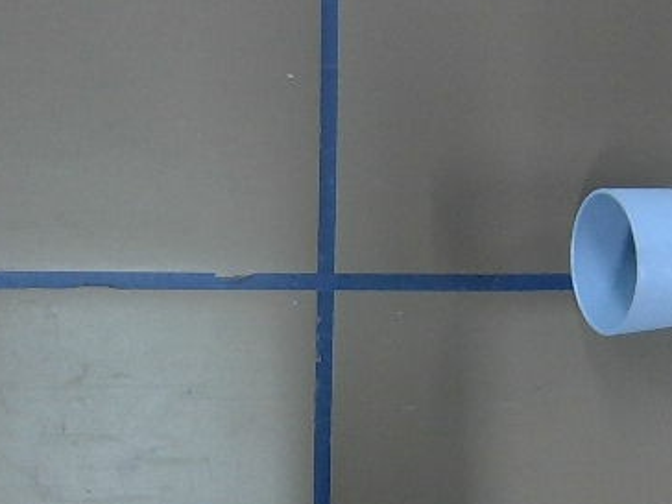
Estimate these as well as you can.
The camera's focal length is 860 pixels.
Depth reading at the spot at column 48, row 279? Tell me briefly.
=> Approximately 17.4 inches.
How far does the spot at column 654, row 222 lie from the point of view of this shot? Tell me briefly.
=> Around 17.0 inches.
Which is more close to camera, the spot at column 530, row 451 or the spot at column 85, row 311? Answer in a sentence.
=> It's the spot at column 85, row 311.
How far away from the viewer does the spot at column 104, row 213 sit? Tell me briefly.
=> 17.6 inches.
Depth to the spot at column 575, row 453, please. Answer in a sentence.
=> I'd say 21.3 inches.
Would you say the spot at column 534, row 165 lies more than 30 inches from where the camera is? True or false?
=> False.
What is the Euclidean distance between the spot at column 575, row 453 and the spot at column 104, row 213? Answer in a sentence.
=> It's about 12.7 inches.
